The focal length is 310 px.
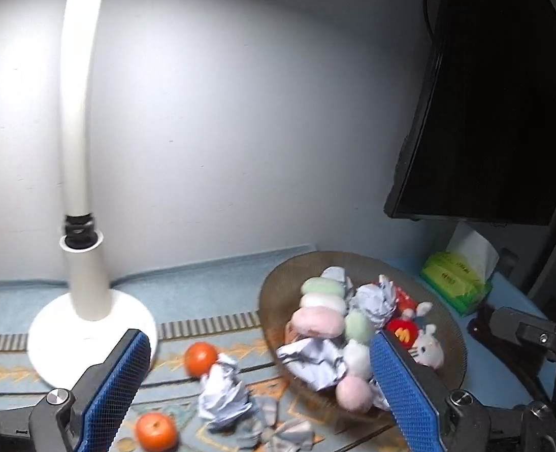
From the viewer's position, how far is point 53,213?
0.298 metres

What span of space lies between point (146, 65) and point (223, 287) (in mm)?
301

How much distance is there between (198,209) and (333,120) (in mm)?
214

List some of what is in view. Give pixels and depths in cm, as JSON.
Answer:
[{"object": "dark monitor", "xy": [494, 112], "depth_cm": 34.7}, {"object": "white lamp", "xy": [78, 214], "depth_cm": 24.8}, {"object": "grey checked fabric bow", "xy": [281, 434], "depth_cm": 24.1}, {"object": "patterned mat", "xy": [6, 370], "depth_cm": 21.2}]

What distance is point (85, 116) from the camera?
8.36 inches

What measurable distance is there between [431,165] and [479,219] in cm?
19.5

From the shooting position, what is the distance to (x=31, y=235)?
295 mm

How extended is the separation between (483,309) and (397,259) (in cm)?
21.2

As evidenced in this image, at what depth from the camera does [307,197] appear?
44.7 cm

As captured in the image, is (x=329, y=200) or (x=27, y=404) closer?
(x=27, y=404)

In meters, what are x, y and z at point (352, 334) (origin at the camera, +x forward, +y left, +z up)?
(0.297, -0.077, -0.109)

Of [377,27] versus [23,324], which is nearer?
[23,324]

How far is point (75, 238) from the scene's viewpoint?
0.842 ft

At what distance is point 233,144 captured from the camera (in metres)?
0.362

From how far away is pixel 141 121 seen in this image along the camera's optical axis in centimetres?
30.1

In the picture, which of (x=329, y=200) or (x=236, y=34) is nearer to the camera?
(x=236, y=34)

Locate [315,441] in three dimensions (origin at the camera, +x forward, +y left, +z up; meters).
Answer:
(0.253, -0.040, -0.210)

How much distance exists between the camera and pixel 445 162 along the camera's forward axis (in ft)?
1.207
